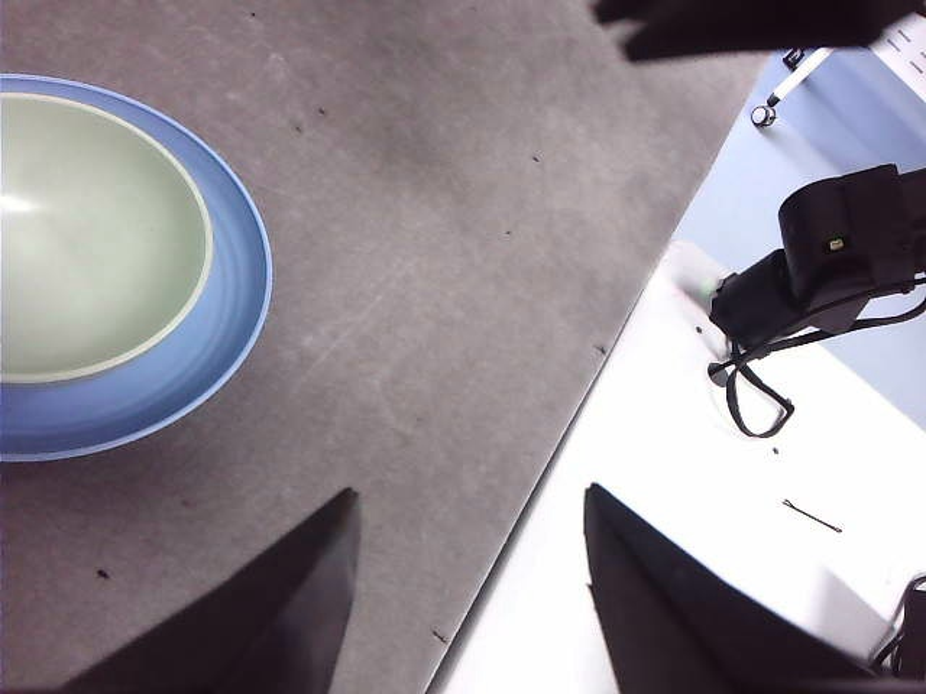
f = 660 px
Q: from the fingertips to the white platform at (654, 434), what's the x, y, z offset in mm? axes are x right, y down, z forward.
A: (123, 30, 327)
